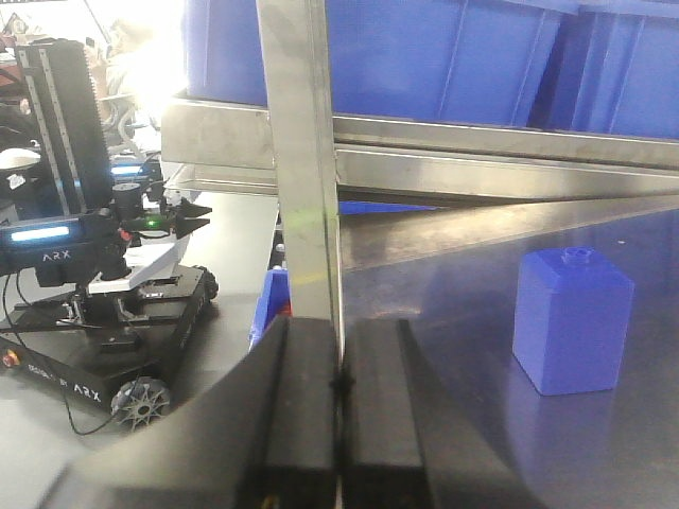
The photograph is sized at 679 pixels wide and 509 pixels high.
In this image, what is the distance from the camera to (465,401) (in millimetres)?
283

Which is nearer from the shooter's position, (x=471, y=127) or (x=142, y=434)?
(x=142, y=434)

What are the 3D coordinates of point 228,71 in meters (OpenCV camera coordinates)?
(-0.109, -0.175, 0.577)

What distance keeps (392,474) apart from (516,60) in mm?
649

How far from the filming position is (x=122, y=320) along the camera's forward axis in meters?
1.317

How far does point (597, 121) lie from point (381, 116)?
24.9cm

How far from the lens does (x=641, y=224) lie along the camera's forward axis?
509 mm

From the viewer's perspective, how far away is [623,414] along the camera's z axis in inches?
10.70

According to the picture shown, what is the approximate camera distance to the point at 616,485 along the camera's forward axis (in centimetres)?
23.1

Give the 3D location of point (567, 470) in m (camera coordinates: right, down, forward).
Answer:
(0.109, 0.110, 0.240)

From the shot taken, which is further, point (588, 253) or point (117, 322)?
point (117, 322)

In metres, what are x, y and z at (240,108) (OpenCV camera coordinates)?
(-0.093, -0.130, 0.560)

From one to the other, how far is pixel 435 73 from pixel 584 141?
184 millimetres

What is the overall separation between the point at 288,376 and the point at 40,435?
129.4cm

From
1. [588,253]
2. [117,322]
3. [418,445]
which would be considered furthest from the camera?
[117,322]

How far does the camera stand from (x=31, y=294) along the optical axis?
147.6 cm

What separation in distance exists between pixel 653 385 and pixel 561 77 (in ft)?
1.560

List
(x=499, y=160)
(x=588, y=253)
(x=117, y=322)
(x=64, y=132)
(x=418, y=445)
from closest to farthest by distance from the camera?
(x=418, y=445) < (x=588, y=253) < (x=499, y=160) < (x=64, y=132) < (x=117, y=322)

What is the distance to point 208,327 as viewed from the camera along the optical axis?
1492 mm

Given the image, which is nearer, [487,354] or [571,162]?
[487,354]

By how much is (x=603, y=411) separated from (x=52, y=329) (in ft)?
4.468

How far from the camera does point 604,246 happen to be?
0.469m

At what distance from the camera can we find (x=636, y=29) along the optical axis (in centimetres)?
57.2
